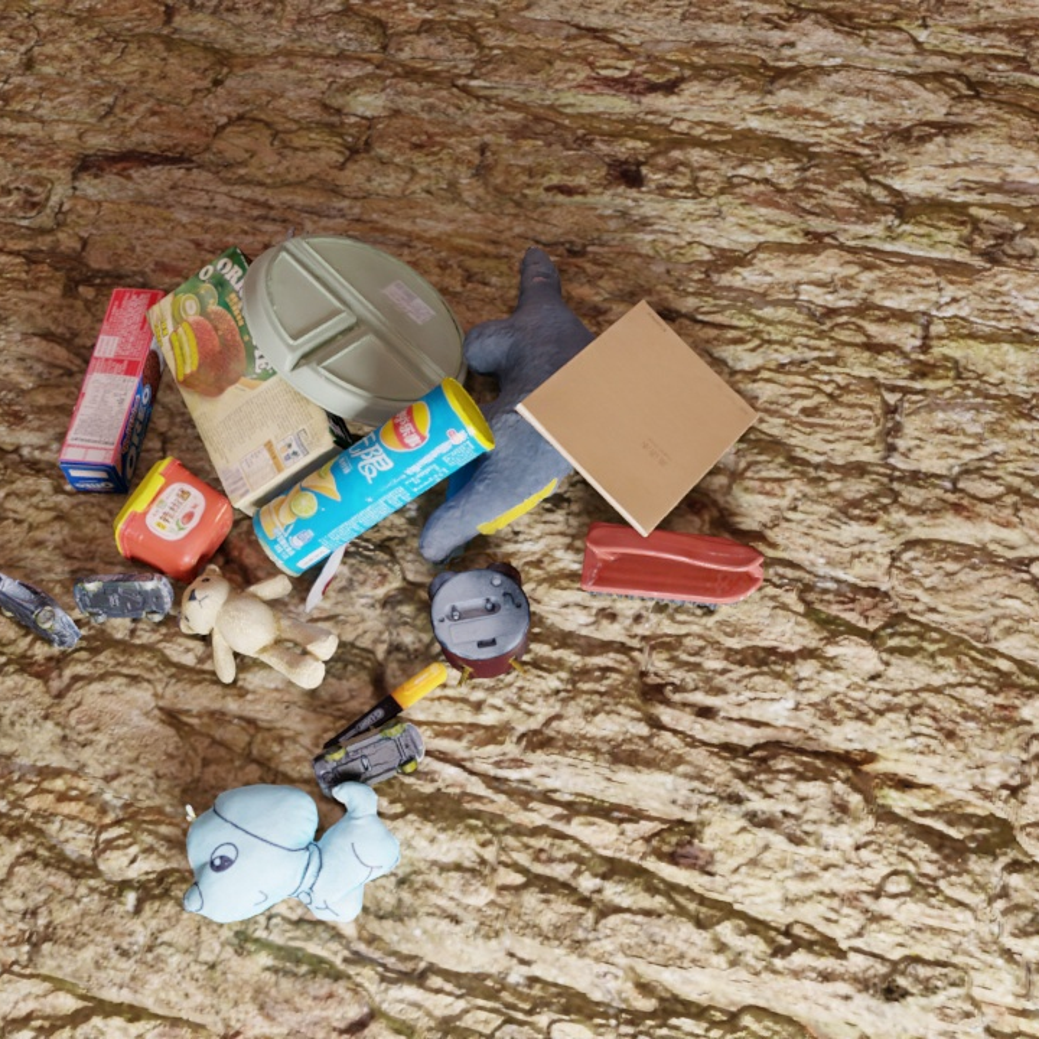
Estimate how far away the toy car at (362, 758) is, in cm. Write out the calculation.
Opposite edges: (317, 781), (423, 739)
Physical size parallel to the image plane ≈ 9.2 cm
Size in pixels = √((423 - 317)² + (781 - 739)²) = 114 px
Focal length ≈ 1320 px
Depth = focal length × physical size / size in pixels = 1320 × 9.2 / 114 = 106.5 cm
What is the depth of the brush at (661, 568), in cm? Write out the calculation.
Opposite edges: (584, 555), (763, 577)
Physical size parallel to the image plane ≈ 14.9 cm
Size in pixels = √((763 - 584)² + (577 - 555)²) = 180 px
Depth = focal length × physical size / size in pixels = 1320 × 14.9 / 180 = 109.3 cm
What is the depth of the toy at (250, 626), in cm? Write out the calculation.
Opposite edges: (180, 630), (333, 631)
Physical size parallel to the image plane ≈ 12.9 cm
Size in pixels = √((333 - 180)² + (631 - 630)²) = 153 px
Depth = focal length × physical size / size in pixels = 1320 × 12.9 / 153 = 111.3 cm
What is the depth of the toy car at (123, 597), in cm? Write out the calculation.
Opposite edges: (73, 598), (174, 596)
Physical size parallel to the image plane ≈ 8.9 cm
Size in pixels = √((174 - 73)² + (598 - 596)²) = 101 px
Depth = focal length × physical size / size in pixels = 1320 × 8.9 / 101 = 116.3 cm
